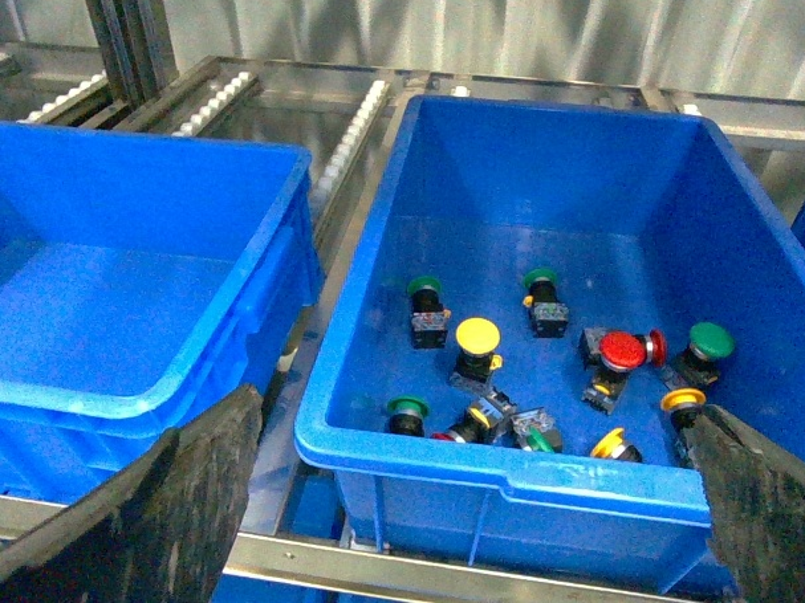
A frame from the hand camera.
- Vector, fingertips to the red button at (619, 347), camera axes x right, y down, z forward, millimetres.
= (177, 31, 401)
